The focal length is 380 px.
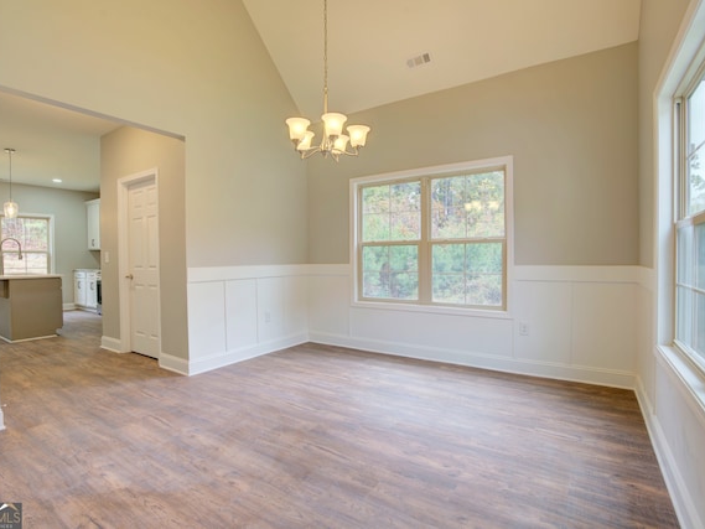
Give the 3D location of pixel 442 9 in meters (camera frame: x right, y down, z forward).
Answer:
(0.84, -2.40, 3.64)

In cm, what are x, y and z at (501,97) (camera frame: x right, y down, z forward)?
(148, -167, 390)

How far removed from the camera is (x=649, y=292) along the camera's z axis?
2774 millimetres

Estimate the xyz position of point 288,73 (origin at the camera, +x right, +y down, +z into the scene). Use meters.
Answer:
(-0.81, -2.39, 4.77)

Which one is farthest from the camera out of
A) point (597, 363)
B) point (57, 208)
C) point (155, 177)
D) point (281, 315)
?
point (57, 208)

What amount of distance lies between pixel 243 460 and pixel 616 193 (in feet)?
11.9

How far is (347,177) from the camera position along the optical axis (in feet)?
16.0

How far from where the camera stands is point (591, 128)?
3487 mm

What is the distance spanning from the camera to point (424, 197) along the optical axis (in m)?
4.43

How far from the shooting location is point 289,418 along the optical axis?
282cm

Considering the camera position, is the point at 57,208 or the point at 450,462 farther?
the point at 57,208

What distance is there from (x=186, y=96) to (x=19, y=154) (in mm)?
4193

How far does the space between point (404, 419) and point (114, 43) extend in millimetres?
3835

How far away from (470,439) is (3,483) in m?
2.67

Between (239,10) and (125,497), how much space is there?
15.3 ft

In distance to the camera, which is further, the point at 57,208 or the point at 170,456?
the point at 57,208

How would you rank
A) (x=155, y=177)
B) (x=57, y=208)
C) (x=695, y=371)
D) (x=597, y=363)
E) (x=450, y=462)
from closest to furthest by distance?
(x=695, y=371) → (x=450, y=462) → (x=597, y=363) → (x=155, y=177) → (x=57, y=208)

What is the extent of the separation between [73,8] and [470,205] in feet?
12.8

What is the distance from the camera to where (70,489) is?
1.93m

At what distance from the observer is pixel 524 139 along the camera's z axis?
3791mm

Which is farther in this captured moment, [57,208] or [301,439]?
[57,208]

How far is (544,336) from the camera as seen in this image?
3.76 m

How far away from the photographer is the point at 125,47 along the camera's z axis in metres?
3.24
